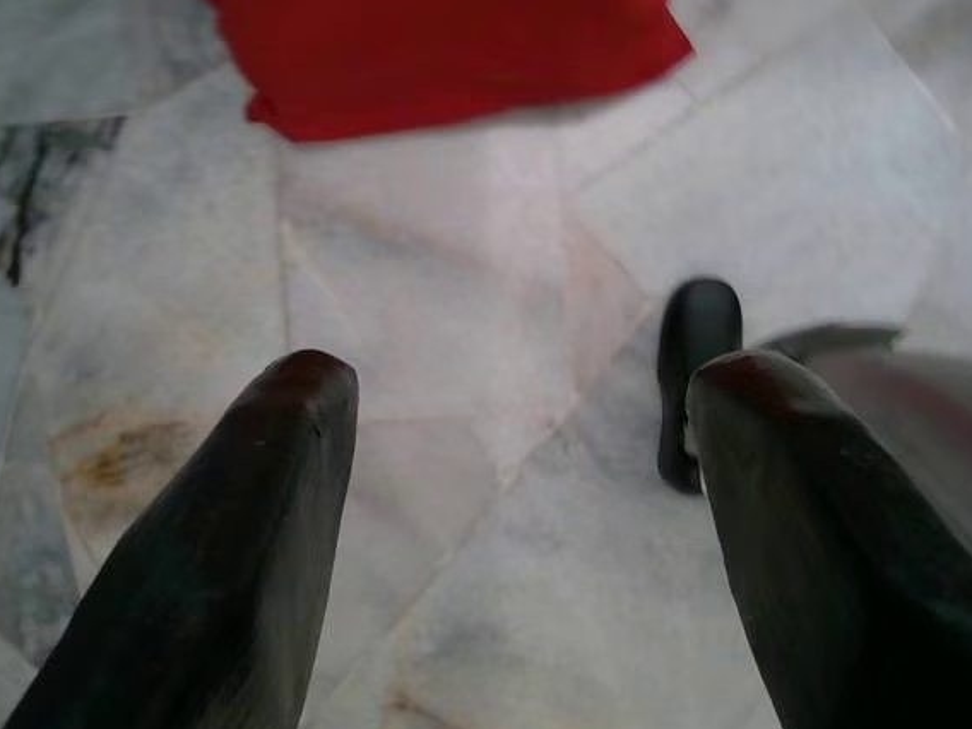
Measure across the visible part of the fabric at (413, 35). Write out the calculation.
Physical span ~ 36.9 cm
Opposite edges: (225, 35), (683, 35)
Apparent span = 683 - 225 = 458 px
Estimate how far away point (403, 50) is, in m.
0.514
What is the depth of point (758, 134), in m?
0.603
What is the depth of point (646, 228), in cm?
61.8
